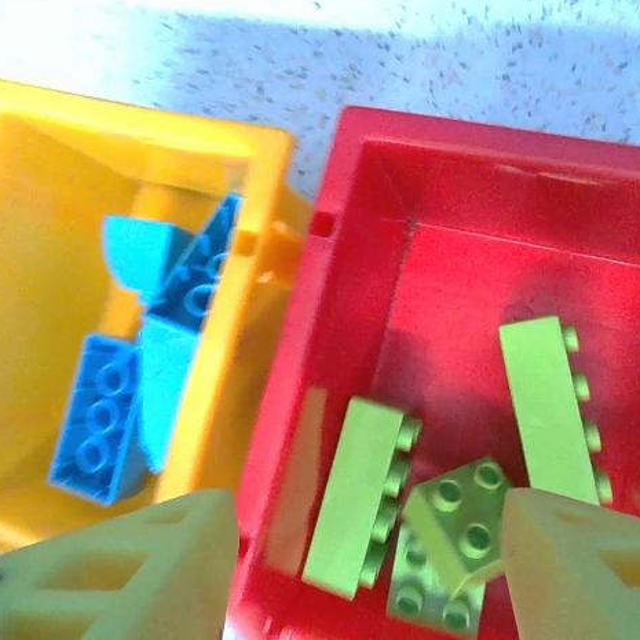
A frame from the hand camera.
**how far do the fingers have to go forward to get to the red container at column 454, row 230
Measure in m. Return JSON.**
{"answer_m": 0.14}

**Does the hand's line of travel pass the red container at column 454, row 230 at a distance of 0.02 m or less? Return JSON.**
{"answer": false}

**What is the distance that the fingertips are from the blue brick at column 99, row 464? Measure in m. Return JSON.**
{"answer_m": 0.17}

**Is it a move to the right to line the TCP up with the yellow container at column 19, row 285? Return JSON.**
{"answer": false}

